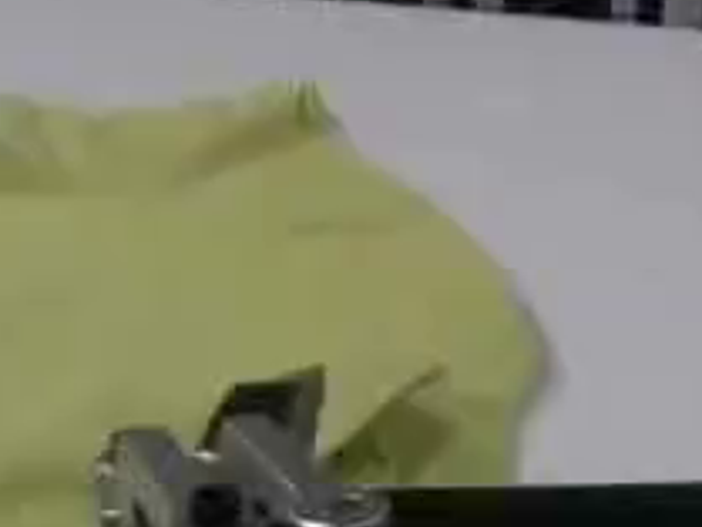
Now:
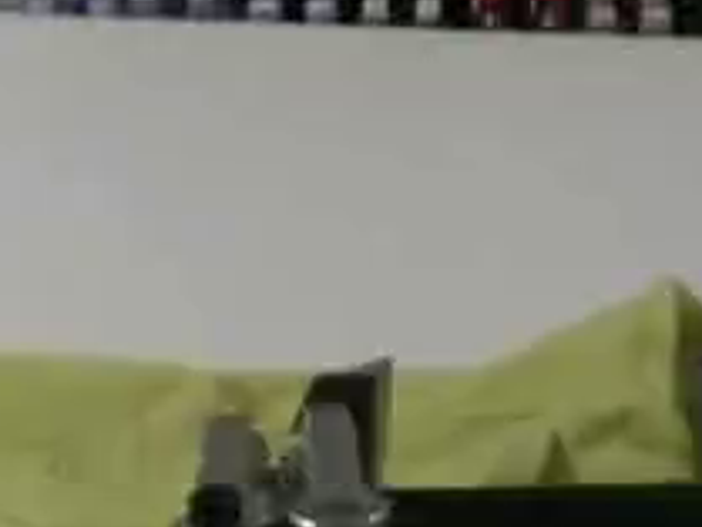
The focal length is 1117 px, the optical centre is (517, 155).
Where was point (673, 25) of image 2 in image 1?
[504, 0]
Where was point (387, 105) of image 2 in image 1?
[203, 60]
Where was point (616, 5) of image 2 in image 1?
out of view
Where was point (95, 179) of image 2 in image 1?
out of view
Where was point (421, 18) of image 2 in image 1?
out of view
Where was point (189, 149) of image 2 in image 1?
[15, 91]
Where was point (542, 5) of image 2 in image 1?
out of view
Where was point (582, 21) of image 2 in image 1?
out of view
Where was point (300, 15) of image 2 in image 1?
out of view
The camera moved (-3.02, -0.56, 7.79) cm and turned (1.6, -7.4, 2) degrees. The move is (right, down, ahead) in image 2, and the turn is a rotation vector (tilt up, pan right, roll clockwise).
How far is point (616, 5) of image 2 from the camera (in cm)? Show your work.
In image 1: out of view, so can't triangulate
Depth ≈ 147.3 cm
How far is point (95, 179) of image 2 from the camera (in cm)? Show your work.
In image 1: out of view, so can't triangulate
Depth ≈ 48.0 cm
